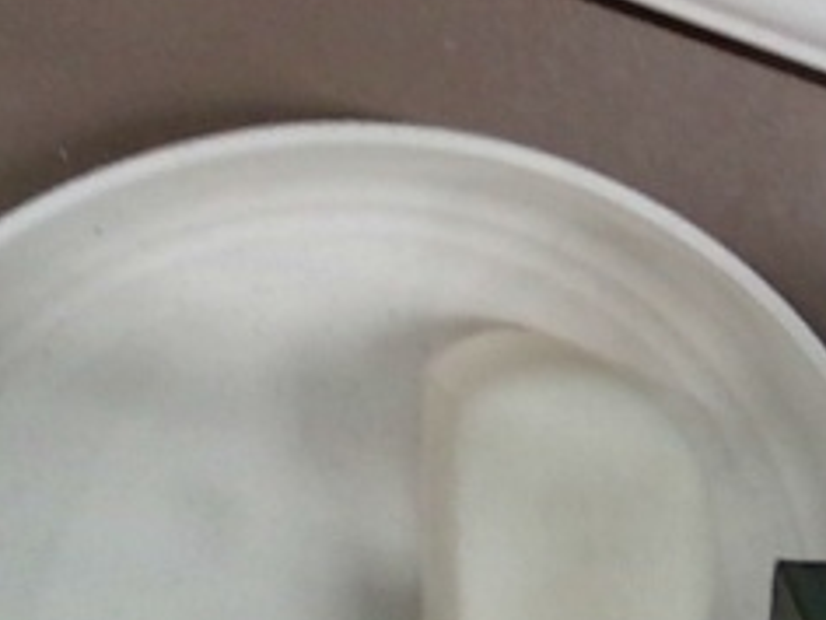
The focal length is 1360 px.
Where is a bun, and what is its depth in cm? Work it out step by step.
Position in the image: (547, 551)
Edge pixels: (421, 551), (715, 551)
Size in the image = 715 - 421 = 294 px
Actual size ≈ 4.8 cm
Distance = focal length × actual size / size in the image = 1360 × 4.8 / 294 = 22.2 cm
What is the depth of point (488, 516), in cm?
21.8
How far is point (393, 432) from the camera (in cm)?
23.2
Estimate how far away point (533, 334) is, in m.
0.231
